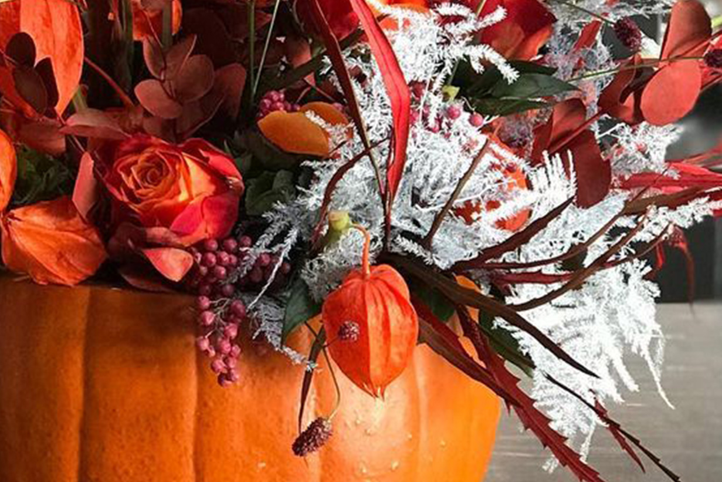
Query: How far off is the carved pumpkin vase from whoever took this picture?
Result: Its depth is about 1.33m.
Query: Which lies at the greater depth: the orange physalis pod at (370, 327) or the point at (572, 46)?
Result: The point at (572, 46) is further.
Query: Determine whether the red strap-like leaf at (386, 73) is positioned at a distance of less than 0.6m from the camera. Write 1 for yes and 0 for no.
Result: 0
